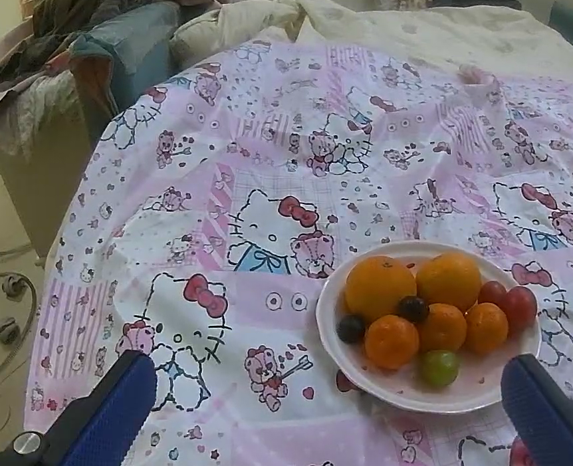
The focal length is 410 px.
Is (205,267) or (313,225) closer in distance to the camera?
(205,267)

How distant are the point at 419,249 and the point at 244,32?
2.387 feet

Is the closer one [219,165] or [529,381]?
[529,381]

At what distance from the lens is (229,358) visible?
0.997 feet

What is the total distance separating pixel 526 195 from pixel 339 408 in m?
0.38

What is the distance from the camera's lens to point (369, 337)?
0.31 m

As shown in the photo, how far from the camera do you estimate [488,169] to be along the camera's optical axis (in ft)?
1.74

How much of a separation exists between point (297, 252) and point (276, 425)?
184 millimetres

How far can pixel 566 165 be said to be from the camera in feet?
1.70

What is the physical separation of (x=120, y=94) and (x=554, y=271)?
22.23 inches

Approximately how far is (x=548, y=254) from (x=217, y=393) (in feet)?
1.21

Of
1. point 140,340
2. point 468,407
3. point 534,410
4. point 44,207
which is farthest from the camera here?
point 44,207

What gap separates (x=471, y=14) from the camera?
1163 mm

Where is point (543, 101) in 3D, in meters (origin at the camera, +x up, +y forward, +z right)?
(0.273, 0.685, 0.516)

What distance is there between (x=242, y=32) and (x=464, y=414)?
89.7 centimetres

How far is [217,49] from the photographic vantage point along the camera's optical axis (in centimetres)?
85.0

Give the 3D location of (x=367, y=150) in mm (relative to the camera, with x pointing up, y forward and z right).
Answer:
(117, 563, 114)

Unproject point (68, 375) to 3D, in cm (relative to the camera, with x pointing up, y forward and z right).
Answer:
(-12.6, 31.5, -19.9)

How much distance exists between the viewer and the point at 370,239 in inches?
16.71

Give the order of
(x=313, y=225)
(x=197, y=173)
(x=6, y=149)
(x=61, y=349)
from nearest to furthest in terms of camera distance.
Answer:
(x=61, y=349) < (x=313, y=225) < (x=197, y=173) < (x=6, y=149)

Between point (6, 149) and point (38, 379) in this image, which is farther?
point (6, 149)

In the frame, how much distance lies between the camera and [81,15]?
2.389ft

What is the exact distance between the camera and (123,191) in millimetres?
461
